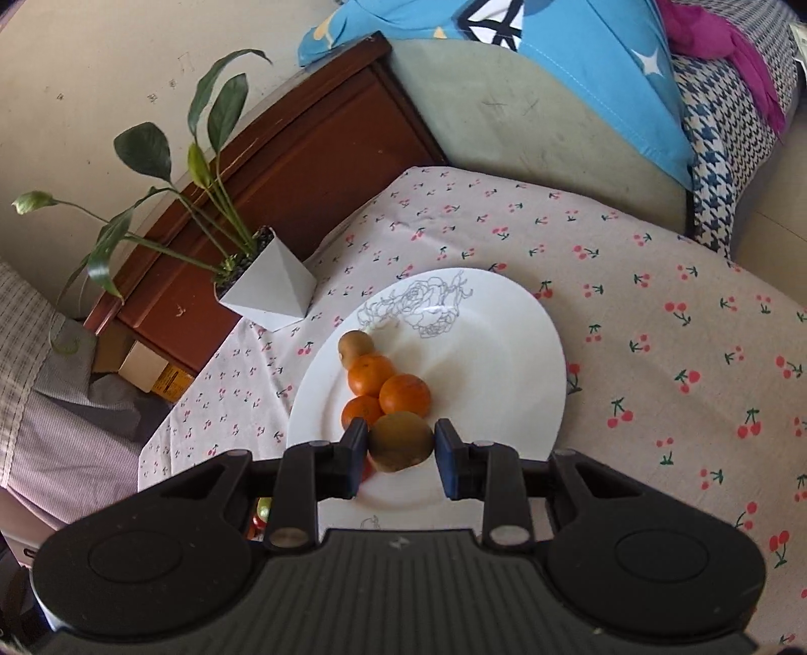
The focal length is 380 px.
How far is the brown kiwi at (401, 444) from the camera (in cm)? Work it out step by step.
Actual size ~ 2.1 cm
Opposite edges: (391, 414), (408, 466)
Apparent size = sqrt((408 - 391)**2 + (466 - 414)**2) = 55 px
Distance from the camera = focal length * actual size / apparent size = 380 * 2.1 / 55 = 14.5 cm
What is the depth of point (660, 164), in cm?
20.5
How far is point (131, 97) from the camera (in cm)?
49.1
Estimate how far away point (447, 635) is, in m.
0.036
